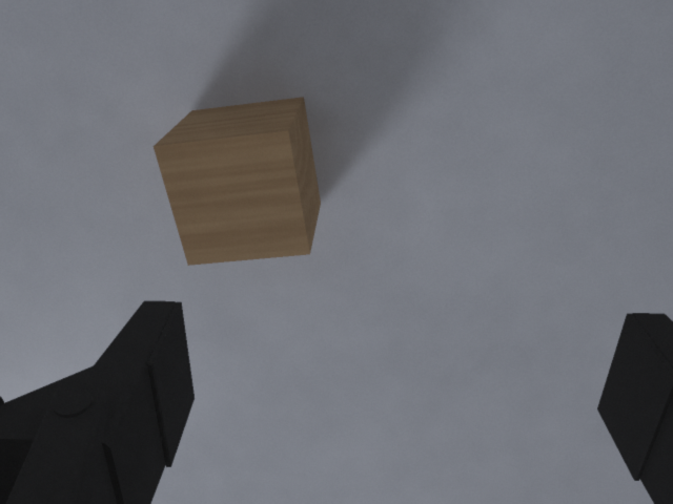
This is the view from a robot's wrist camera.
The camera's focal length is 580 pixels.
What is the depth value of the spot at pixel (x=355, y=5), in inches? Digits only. 6.5
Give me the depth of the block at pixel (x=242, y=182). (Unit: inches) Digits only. 6.1
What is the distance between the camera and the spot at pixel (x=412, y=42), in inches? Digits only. 6.7
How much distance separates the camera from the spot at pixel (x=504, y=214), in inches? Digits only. 7.6
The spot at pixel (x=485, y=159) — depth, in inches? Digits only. 7.3
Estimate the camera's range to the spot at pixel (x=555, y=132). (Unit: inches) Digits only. 7.1
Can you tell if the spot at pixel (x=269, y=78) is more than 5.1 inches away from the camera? yes
